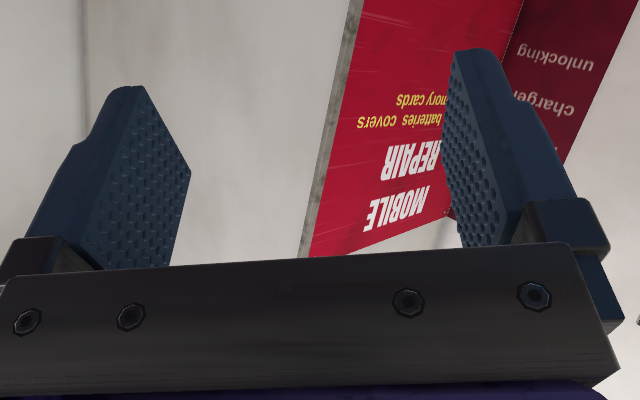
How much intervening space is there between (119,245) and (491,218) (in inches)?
3.31

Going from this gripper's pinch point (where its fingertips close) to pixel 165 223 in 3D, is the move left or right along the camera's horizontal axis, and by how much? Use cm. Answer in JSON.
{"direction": "left", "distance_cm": 4.0}

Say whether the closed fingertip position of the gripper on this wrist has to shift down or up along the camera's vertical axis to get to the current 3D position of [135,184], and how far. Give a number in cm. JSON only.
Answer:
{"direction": "down", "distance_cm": 2.0}

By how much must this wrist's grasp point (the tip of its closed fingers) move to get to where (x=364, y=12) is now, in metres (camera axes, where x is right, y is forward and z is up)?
(0.071, 0.507, 0.256)

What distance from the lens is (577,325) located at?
5.8cm

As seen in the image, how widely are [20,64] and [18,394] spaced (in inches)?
61.63

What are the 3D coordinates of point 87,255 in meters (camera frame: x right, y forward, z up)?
(-0.050, 0.091, -0.012)

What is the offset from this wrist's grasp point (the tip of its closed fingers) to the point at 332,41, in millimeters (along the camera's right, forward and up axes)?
(24, 527, 220)

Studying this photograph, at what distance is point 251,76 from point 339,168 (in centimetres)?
24.8

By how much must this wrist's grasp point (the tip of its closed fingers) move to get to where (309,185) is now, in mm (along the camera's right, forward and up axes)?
(-13, 615, 1)

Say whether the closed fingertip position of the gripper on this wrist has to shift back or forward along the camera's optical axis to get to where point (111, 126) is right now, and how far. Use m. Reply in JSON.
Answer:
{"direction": "back", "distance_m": 0.021}

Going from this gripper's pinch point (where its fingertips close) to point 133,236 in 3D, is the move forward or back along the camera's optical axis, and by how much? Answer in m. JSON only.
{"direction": "back", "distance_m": 0.023}

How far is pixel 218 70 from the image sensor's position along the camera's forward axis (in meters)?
0.880

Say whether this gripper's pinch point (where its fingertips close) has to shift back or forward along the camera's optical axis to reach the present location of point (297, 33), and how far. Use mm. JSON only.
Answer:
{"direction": "forward", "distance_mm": 576}

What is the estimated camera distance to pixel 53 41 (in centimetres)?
132.7

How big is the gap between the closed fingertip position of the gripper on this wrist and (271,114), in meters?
0.675

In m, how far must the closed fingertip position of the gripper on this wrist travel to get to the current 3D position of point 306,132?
0.606

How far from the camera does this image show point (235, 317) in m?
0.065

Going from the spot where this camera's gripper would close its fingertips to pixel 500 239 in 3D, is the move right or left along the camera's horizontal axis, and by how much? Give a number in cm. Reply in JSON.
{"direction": "right", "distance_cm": 4.1}

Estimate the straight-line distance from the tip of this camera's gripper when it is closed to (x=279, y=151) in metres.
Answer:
0.664
